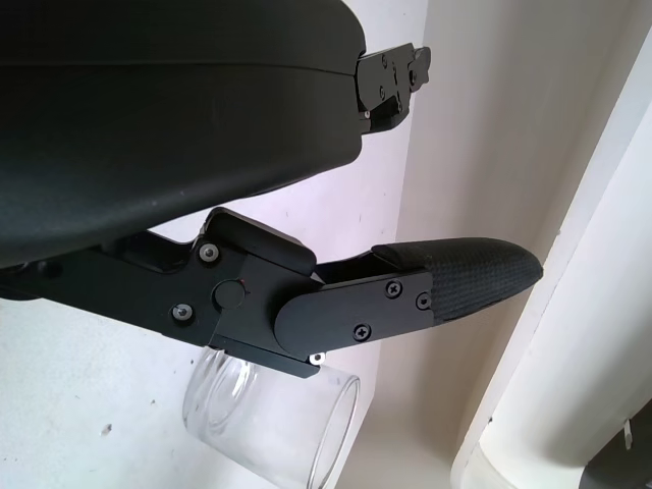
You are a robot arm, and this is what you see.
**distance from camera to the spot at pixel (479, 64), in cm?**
48.0

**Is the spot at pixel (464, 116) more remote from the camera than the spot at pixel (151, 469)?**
yes

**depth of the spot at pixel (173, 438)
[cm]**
24.3

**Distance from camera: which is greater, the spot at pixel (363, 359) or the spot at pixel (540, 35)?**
spot at pixel (363, 359)

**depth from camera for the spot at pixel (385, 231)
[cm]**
58.4

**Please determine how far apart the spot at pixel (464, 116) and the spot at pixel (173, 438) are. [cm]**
47.9

